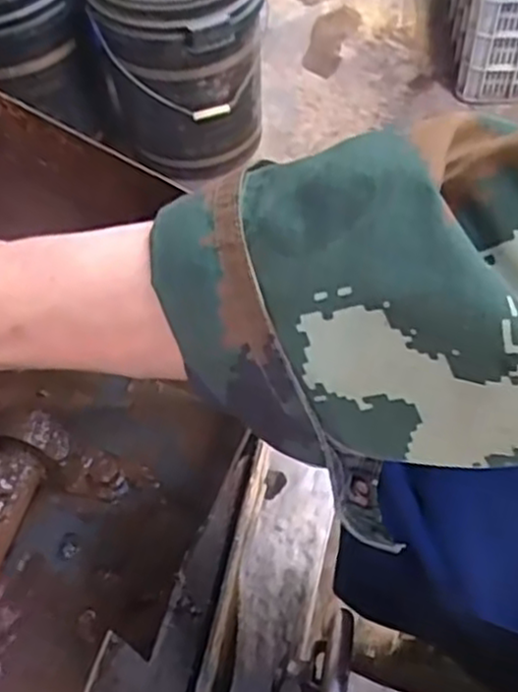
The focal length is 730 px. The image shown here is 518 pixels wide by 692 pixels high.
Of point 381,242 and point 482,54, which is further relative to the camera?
point 482,54

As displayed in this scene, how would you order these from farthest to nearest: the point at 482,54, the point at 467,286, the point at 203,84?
the point at 482,54, the point at 203,84, the point at 467,286

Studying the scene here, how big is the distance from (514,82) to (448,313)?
1.920 metres

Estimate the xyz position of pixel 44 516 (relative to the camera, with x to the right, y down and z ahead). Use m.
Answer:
(-0.154, 0.122, 0.516)

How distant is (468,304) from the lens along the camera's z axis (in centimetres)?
19.3

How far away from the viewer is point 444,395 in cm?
21.8

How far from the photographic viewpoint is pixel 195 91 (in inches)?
64.04

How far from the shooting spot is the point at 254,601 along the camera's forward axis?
17.92 inches

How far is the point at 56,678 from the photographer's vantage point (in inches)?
17.32

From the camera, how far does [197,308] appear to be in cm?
22.7

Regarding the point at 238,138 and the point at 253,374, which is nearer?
the point at 253,374

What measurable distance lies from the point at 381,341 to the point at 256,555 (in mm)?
296

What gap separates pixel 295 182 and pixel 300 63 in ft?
6.633

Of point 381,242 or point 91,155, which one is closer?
point 381,242

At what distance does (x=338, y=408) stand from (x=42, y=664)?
331 mm

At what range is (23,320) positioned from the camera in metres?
0.239

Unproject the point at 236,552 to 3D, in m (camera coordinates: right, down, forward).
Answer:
(-0.014, 0.125, 0.431)

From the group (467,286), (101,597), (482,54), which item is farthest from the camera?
(482,54)

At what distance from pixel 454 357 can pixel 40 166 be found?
0.311 metres

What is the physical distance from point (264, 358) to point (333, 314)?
26 mm

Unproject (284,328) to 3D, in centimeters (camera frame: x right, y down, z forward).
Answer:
(0.8, -0.5, 21.7)

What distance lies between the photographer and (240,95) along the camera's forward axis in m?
1.689

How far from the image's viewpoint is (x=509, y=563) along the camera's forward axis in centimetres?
31.8
